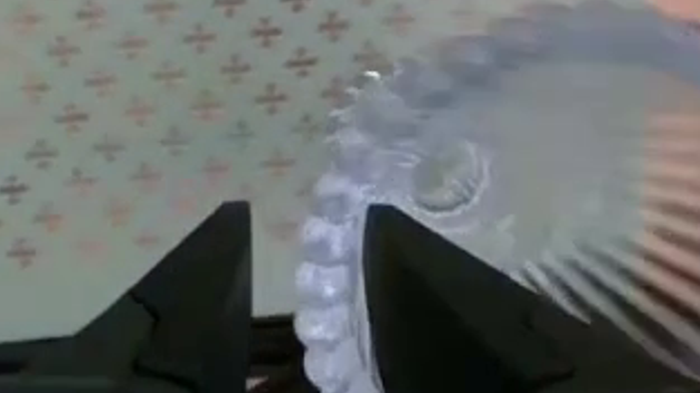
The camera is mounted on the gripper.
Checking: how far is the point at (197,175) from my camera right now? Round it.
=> 17 cm
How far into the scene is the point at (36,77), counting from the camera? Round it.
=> 16 cm
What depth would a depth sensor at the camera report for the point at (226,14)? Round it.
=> 16 cm
